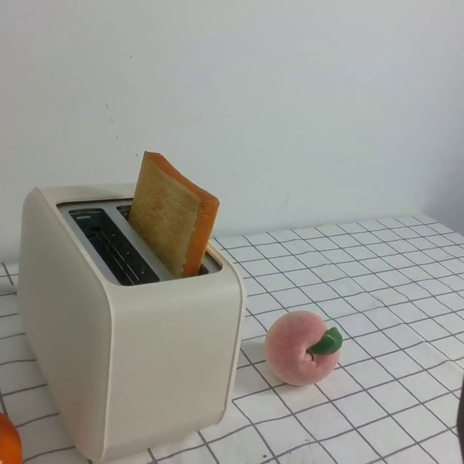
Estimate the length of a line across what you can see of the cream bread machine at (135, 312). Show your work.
Physical span ≈ 24.4 cm
Edges: (95, 186), (175, 439)
Span in the image = sqrt((175 - 95)^2 + (439 - 186)^2) = 265 px
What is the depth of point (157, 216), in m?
0.50
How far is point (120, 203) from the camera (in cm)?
55.0
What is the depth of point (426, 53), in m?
0.94
